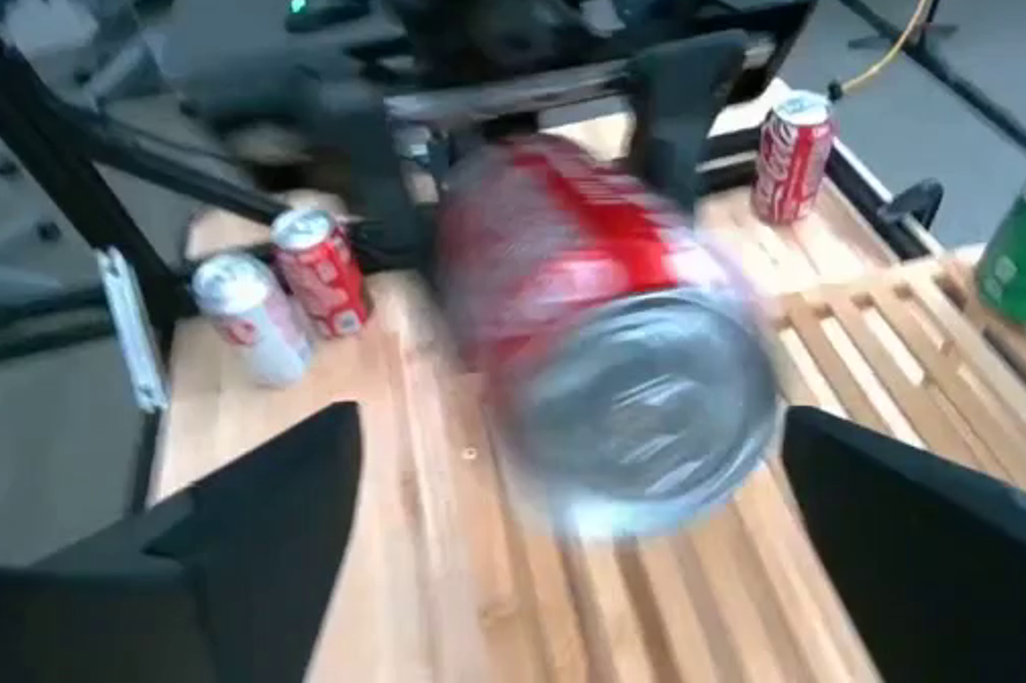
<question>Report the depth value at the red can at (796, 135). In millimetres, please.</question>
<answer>615 mm</answer>
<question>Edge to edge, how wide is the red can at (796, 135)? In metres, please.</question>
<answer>0.061 m</answer>
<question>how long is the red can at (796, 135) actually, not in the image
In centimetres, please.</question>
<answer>13.1 cm</answer>
